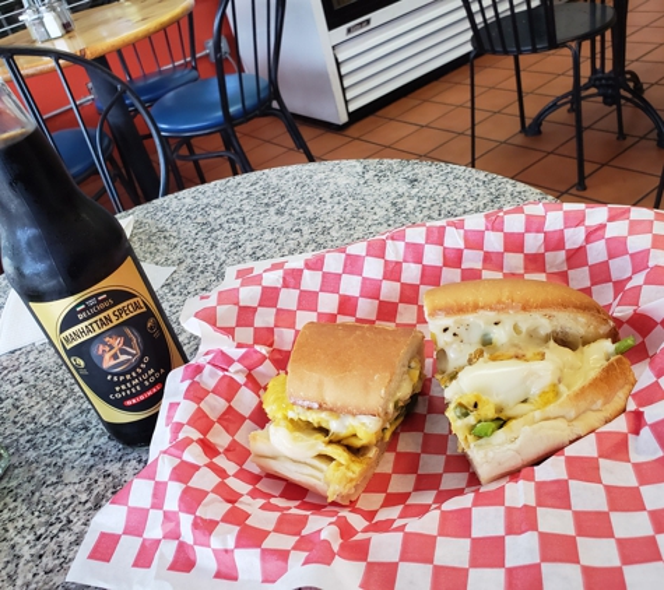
[request] Estimate the distance from the camera to the sandwich half @ (524,368).
[reply] approx. 48.7 centimetres
[request] What's the distance from my viewpoint to the toasted bun top @ (509,319)?
[reply] approx. 51.3 centimetres
[request] Camera-to-gold bottle label range?
[reply] approx. 47.4 centimetres
[request] Say the depth of the surface at (618,382).
[reply] approx. 47.9 centimetres
[request] How far back from the lens is the surface at (267,462)?
[reply] approx. 49.7 centimetres
[request] depth from camera for the surface at (168,376)
[reply] approx. 50.8 centimetres
[request] So how far away from us is the surface at (659,257) in this picture?
[reply] approx. 52.3 centimetres
[request] Calculate the distance from the gold bottle label @ (113,344) to the sandwich half @ (524,368).
[reply] approx. 20.8 centimetres
